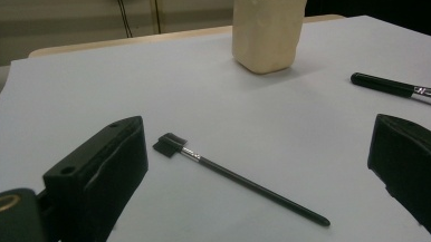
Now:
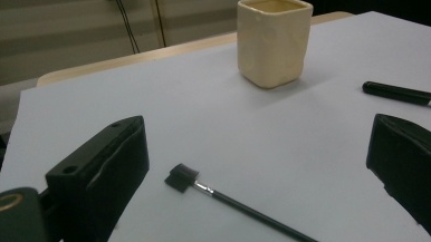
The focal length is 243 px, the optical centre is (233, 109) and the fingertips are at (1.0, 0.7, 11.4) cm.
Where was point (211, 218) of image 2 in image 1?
[197, 181]
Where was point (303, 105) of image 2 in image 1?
[293, 90]
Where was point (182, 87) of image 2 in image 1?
[176, 68]
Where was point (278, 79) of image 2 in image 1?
[270, 65]
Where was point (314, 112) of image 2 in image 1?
[303, 97]
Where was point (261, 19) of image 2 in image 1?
[257, 3]
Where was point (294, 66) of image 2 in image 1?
[286, 53]
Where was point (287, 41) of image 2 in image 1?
[281, 26]
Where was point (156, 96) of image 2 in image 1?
[150, 74]
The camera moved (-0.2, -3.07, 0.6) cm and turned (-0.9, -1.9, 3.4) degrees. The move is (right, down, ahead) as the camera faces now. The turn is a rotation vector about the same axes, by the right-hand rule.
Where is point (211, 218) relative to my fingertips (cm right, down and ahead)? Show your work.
Match in image 1: (197, 181)
Lens distortion: small
Corrected for the turn = (197, 181) rotated by (0.9, 1.9, -3.4) degrees = (210, 178)
Parallax in y = 178 - 218 = -40 px
Pixels from centre = 178 - 109 = 69 px
Depth = (focal length * move down - pixels from centre * move ahead) / parallax = (243 * (-3.07) - 69 * 0.6) / (-40) = (-746.01 - 41.4) / (-40) = -787.41 / (-40) = 19.7 cm
Right of the camera = (x - centre x) * depth / focal length = (211 - 233) * 19.7 / 243 = -1.8 cm
Down from the camera = (y - centre y) * depth / focal length = (218 - 109) * 19.7 / 243 = 8.8 cm
Offset = (right, down, depth) - fingertips = (-1.8, 8.8, 19.7) - (1.0, 0.7, 11.4) = (-2.8, 8.1, 8.3) cm
Between the fingers? no
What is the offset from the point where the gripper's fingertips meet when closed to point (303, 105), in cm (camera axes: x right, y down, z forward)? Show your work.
Match in image 1: (293, 90)
Lens distortion: small
Corrected for the turn = (293, 90) rotated by (0.9, 1.9, -3.4) degrees = (300, 82)
Parallax in y = 82 - 105 = -23 px
Pixels from centre = 82 - 109 = -27 px
Depth = (focal length * move down - pixels from centre * move ahead) / parallax = (243 * (-3.07) - (-27) * 0.6) / (-23) = (-746.01 - (-16.2)) / (-23) = -729.81 / (-23) = 31.7 cm
Right of the camera = (x - centre x) * depth / focal length = (303 - 233) * 31.7 / 243 = 9.1 cm
Down from the camera = (y - centre y) * depth / focal length = (105 - 109) * 31.7 / 243 = -0.5 cm
Offset = (right, down, depth) - fingertips = (9.1, -0.5, 31.7) - (1.0, 0.7, 11.4) = (8.1, -1.2, 20.3) cm
Between the fingers? no
